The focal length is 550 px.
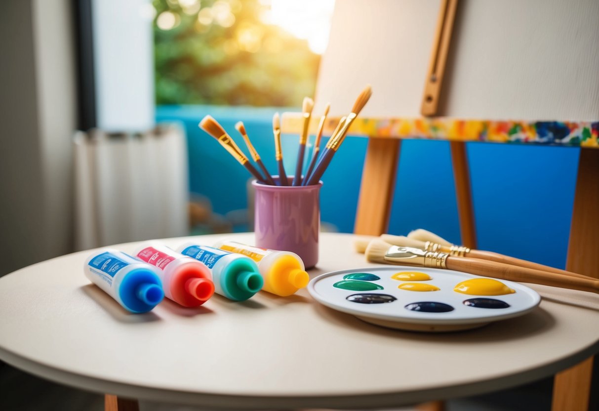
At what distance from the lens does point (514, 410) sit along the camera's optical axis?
137 centimetres

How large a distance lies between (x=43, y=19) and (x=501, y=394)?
1.85m

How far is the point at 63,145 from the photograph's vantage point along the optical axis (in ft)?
6.72

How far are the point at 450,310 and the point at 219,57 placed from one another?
7.34 m

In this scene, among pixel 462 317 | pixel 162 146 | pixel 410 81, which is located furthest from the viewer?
pixel 162 146

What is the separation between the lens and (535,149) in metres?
1.36

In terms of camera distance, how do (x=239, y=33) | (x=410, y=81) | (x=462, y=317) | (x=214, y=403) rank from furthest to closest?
1. (x=239, y=33)
2. (x=410, y=81)
3. (x=462, y=317)
4. (x=214, y=403)

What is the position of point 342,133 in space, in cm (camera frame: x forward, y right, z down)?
(69, 5, -9)

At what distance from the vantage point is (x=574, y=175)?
130 centimetres

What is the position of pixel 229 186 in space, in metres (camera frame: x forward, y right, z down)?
(2.77, -0.35, -0.09)

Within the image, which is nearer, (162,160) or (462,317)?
(462,317)

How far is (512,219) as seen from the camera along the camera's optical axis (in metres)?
1.42

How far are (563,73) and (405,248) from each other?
37 centimetres

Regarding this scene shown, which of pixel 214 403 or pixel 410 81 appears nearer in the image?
pixel 214 403

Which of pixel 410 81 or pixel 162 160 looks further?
pixel 162 160

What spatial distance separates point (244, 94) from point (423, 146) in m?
6.31

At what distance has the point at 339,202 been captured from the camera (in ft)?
6.55

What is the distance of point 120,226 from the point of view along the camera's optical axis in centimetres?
204

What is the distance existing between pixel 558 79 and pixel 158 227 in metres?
1.65

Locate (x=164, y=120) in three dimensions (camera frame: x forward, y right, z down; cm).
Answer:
(294, -72, -45)

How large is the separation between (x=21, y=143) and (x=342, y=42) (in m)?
1.31

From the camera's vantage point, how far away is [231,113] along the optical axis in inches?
118

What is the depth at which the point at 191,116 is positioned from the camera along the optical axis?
9.55 feet
